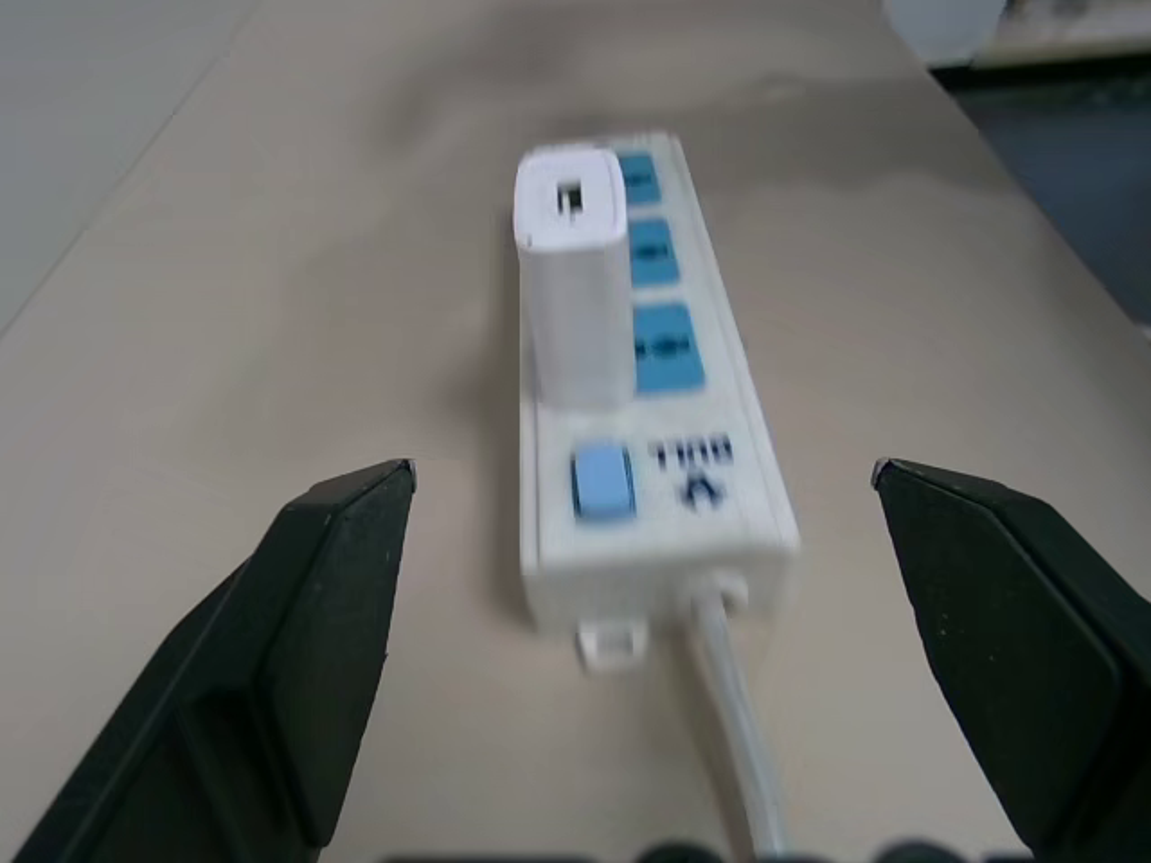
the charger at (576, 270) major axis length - 5.6 centimeters
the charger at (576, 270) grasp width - 2.1 centimeters
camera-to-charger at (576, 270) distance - 13.4 centimeters
